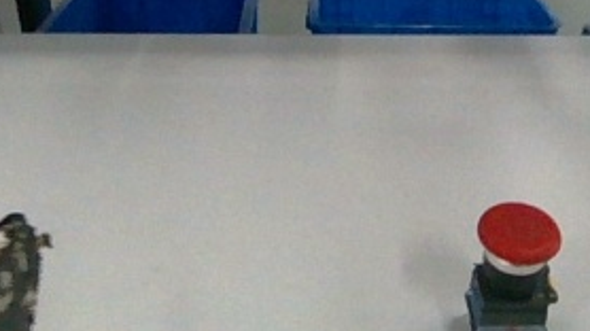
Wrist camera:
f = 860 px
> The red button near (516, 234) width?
About 3.6 cm.
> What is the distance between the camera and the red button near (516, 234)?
Approximately 39.0 cm.
